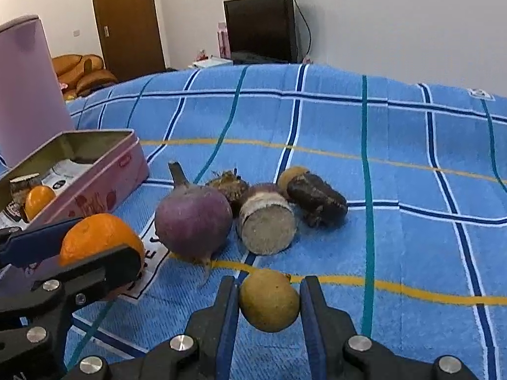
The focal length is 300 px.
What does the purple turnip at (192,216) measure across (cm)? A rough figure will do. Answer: ~5 cm
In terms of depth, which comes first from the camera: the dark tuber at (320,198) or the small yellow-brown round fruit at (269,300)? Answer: The small yellow-brown round fruit
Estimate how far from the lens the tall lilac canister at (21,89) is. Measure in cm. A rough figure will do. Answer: ~29 cm
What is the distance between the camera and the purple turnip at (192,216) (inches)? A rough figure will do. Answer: ~7 in
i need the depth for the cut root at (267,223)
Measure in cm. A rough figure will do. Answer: ~19 cm
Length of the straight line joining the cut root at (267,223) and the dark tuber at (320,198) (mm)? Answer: ~39 mm
